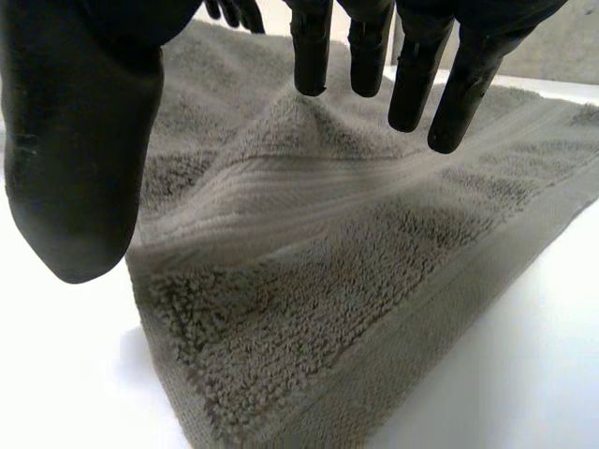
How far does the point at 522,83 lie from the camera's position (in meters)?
0.612
